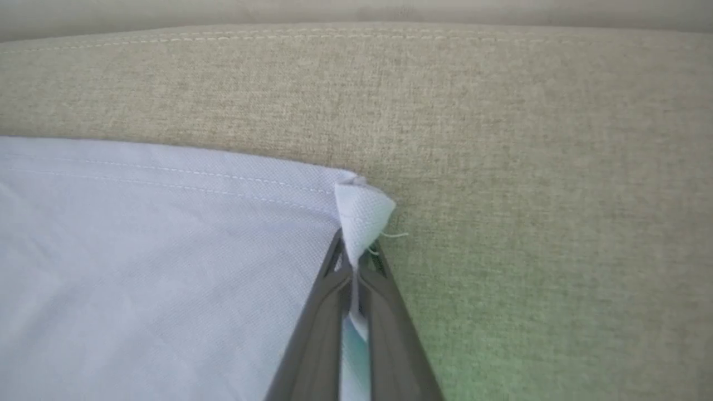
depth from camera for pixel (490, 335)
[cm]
About 10.1 centimetres.

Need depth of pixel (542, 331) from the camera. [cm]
About 9.9 centimetres.

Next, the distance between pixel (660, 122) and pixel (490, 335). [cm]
About 11.2 centimetres.

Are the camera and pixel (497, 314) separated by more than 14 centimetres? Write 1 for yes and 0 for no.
0

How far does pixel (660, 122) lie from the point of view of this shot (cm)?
About 10.6 centimetres.

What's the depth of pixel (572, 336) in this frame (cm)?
About 9.8 centimetres.

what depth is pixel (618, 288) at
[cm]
About 10.2 centimetres.

